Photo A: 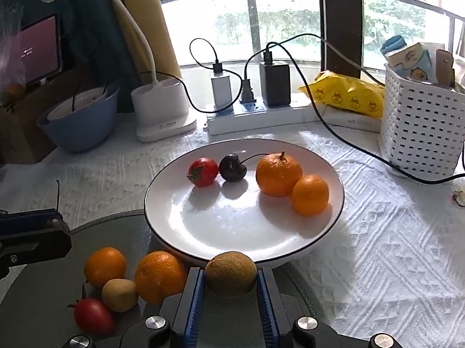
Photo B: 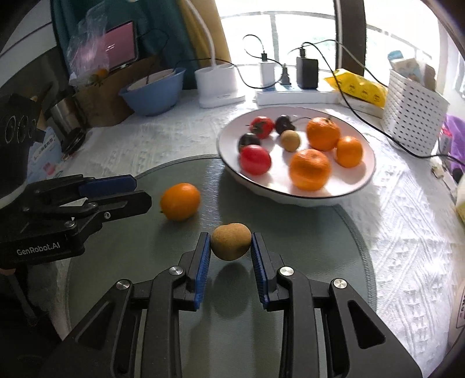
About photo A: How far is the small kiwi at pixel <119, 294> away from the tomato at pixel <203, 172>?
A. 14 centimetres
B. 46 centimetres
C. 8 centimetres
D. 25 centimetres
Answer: A
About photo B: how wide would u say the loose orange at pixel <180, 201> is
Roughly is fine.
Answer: 4 centimetres.
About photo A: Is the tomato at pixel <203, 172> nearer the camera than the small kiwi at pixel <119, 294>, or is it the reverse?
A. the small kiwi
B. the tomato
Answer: A
